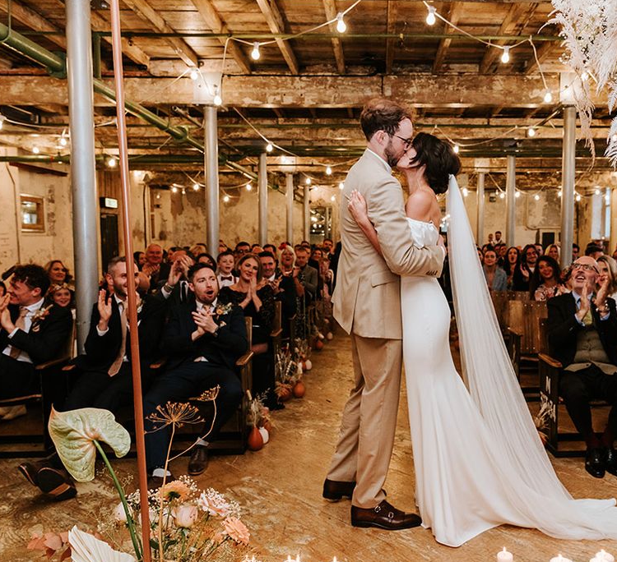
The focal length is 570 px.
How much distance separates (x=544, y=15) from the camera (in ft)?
18.0

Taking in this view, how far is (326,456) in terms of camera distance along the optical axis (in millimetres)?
3548

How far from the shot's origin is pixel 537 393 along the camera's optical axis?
15.8 feet

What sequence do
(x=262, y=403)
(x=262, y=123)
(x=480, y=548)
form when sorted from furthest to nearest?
(x=262, y=123) > (x=262, y=403) > (x=480, y=548)

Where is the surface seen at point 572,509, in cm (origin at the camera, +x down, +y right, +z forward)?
(106, 122, 263)

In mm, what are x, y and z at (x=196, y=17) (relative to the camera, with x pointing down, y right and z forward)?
(-2541, -1082, 5482)

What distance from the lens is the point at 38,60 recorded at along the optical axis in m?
4.33

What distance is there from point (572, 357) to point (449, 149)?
5.96ft

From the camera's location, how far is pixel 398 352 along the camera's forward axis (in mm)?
2602

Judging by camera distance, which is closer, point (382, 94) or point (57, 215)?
point (382, 94)

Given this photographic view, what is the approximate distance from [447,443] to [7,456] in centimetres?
275

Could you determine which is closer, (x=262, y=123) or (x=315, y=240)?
(x=262, y=123)

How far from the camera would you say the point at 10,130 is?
905 cm

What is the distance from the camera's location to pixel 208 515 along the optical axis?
1.49 m

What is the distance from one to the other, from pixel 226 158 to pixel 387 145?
30.6 ft

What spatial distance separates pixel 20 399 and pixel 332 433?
205cm

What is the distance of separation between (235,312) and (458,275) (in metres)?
1.61

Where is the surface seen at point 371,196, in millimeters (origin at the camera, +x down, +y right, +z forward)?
(-370, 276, 2496)

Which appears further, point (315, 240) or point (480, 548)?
point (315, 240)

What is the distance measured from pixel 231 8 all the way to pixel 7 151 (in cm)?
665

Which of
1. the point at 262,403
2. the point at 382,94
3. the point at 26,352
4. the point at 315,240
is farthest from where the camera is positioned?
the point at 315,240

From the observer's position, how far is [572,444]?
3711 mm

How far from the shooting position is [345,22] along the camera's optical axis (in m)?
5.82
